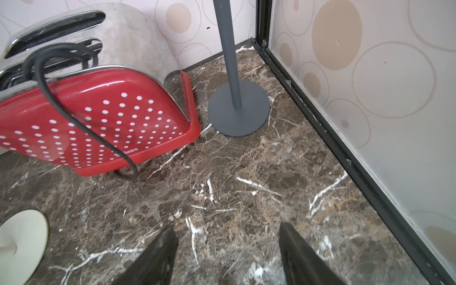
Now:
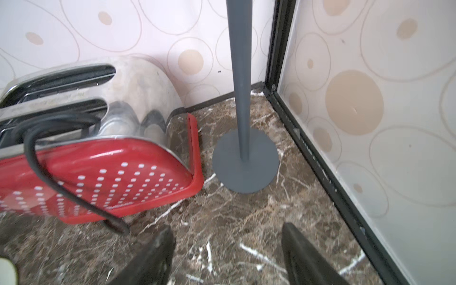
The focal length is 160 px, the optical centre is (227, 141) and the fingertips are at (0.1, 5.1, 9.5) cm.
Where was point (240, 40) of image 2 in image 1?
out of view
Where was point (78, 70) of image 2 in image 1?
[70, 22]
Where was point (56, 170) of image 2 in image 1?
[66, 101]
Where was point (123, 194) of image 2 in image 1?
[128, 136]
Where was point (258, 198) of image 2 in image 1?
[252, 139]
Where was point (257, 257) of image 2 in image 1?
[252, 186]
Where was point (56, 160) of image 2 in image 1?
[65, 91]
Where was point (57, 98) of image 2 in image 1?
[55, 41]
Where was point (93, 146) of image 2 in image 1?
[95, 77]
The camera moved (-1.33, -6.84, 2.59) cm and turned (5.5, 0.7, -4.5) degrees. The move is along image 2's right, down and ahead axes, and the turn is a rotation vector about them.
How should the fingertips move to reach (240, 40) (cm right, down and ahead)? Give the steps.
In image 1: out of view, so can't triangulate
Depth ≈ 13.1 cm
Right of the camera ≈ 1.1 cm
Down from the camera ≈ -7.7 cm
From the fingertips = (right, down, depth) - fingertips = (1.1, -7.7, 13.1) - (0.1, 5.1, 9.5) = (1.0, -12.8, 3.6) cm
Would the fingertips close on that exact spot? no
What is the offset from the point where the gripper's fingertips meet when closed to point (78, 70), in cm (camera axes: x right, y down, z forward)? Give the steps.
In image 1: (70, 22)
Lens distortion: small
Without the rotation = (70, 22) rotated by (-5.5, -0.7, 4.5) degrees = (85, 32)
Shift in y = 32 - 70 = -38 px
Pixels from centre = 32 - 141 = -109 px
Depth = (focal length * move down - pixels from centre * move ahead) / shift = (160 * (-6.84) - (-109) * 2.59) / (-38) = (-1094.4 - (-282.31)) / (-38) = -812.09 / (-38) = 21.4 cm
Right of the camera ≈ -20.1 cm
Down from the camera ≈ -8.8 cm
From the fingertips = (right, down, depth) - fingertips = (-20.1, -8.8, 21.4) - (0.1, 5.1, 9.5) = (-20.2, -13.9, 11.9) cm
Would the fingertips close on that exact spot? no
